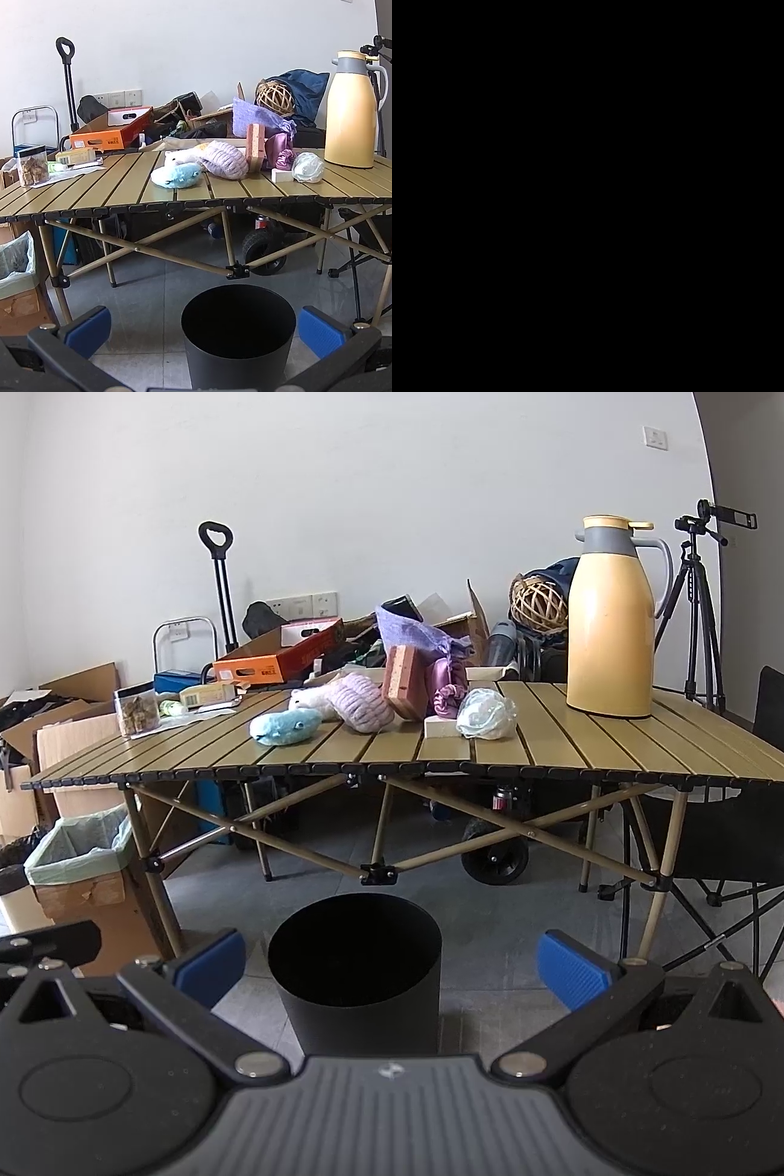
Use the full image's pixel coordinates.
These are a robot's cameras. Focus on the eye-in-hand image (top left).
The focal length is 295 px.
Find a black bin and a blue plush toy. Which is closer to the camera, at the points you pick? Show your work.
Black bin: pixel (239, 339), depth ≈ 66.8 cm
Blue plush toy: pixel (176, 175), depth ≈ 49.4 cm
Depths: 49.4 < 66.8
Answer: blue plush toy
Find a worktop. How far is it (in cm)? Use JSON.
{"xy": [112, 197], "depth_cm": 49.1}
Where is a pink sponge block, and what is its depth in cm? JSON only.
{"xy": [256, 145], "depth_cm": 52.4}
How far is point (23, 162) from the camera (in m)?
0.610
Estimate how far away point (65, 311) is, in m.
0.621
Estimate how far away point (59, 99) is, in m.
1.288
